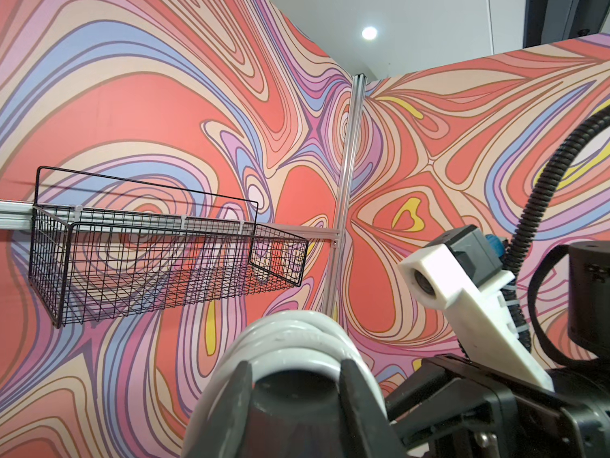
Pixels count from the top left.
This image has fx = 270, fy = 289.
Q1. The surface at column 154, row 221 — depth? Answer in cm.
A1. 42.5

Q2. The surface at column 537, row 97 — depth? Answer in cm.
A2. 65.8

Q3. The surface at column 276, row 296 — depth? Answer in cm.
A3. 76.5

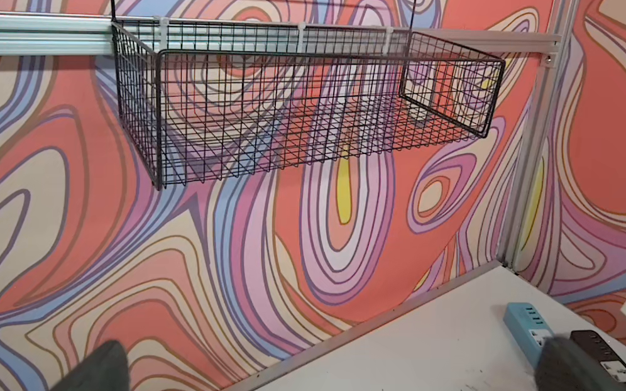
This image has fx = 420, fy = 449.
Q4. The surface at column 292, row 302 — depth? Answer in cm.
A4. 67.4

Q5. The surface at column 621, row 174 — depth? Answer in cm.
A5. 73.4

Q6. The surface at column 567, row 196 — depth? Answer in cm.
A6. 82.8

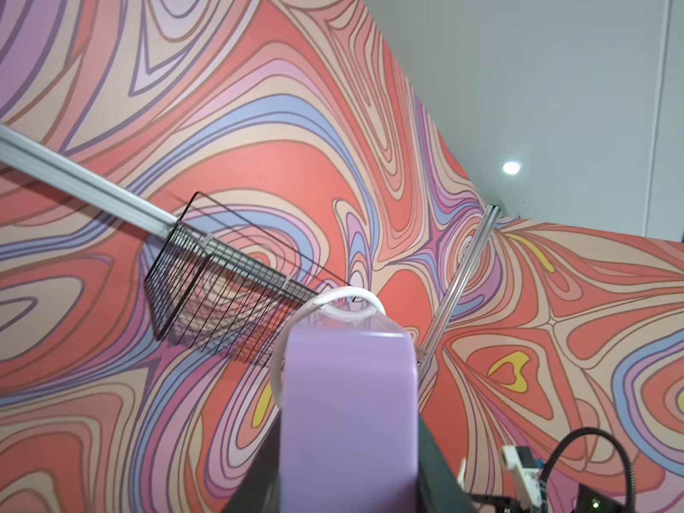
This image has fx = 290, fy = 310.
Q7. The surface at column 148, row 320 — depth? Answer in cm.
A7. 42.6

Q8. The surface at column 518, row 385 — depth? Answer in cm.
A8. 72.2

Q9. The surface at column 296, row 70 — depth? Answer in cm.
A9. 47.3

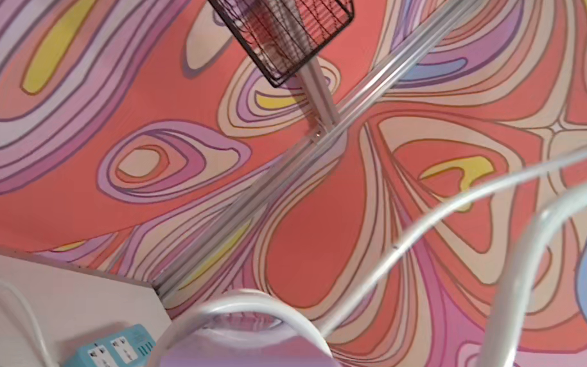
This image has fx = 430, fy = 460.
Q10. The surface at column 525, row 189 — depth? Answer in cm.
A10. 71.8

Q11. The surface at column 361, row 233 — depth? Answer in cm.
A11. 77.0

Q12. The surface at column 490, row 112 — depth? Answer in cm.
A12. 77.8

